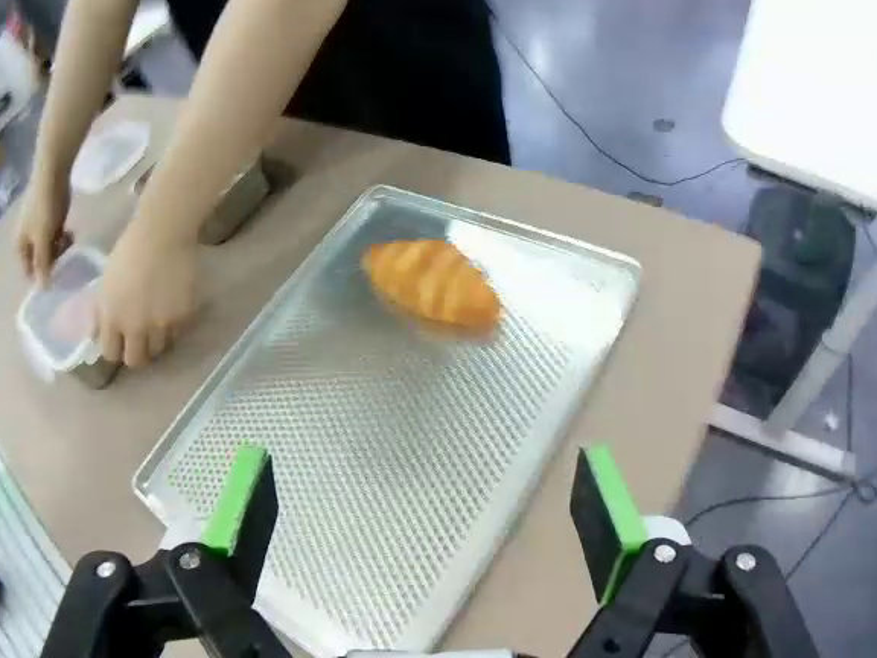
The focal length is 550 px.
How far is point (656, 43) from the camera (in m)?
2.178
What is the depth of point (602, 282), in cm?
46.7
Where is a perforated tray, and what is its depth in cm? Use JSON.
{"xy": [376, 447], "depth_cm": 42.8}
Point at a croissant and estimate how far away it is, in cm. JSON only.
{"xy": [431, 279], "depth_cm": 45.6}
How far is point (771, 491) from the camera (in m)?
1.055
